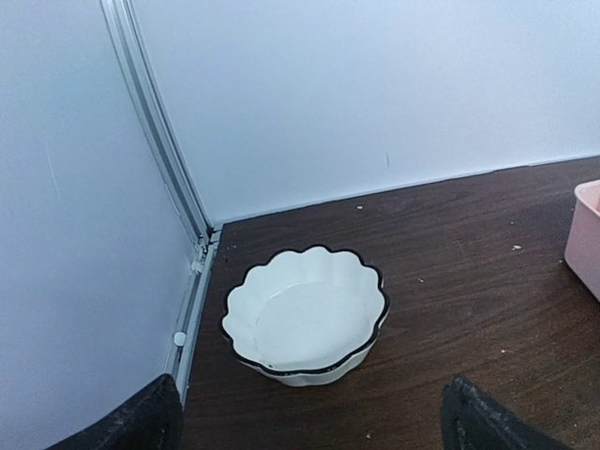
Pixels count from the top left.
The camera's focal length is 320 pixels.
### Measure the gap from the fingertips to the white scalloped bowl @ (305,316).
It's 0.191 meters.

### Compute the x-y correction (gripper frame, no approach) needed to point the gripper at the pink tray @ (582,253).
Move 0.270 meters to the right and 0.026 meters down.

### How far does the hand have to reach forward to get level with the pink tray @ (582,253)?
About 0.143 meters, forward only.

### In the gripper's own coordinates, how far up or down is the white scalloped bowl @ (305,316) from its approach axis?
Shift 0.098 meters down.

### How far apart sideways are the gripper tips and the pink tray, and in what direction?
Approximately 0.270 meters to the right.

